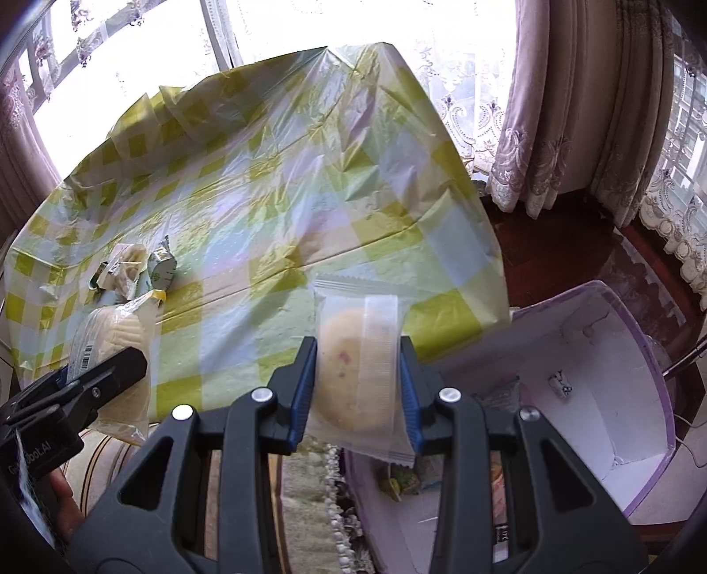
How far is point column 580, row 170 from me, looking through this camera?
Roughly 947 millimeters.
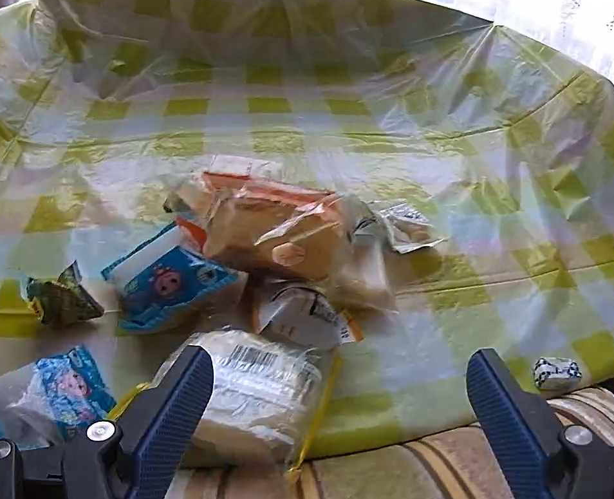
How far is point column 511, row 296 from me, looking through this camera?
Roughly 298 millimeters.
